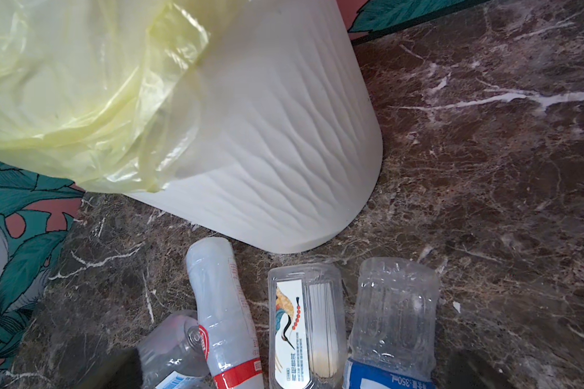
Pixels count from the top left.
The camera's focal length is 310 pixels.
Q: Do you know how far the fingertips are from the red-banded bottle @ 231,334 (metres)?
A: 0.223 m
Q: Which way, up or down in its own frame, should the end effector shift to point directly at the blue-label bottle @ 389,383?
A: Down
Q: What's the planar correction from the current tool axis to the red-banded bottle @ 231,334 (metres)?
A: Left: 0.059 m, down: 0.160 m
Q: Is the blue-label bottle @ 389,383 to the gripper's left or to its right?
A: Right
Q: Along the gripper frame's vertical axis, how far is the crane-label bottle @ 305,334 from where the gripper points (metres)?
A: Down: 0.118 m
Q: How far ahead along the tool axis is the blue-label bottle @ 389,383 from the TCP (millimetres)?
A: 67 mm
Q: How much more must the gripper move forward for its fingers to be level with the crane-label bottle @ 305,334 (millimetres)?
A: 109 mm
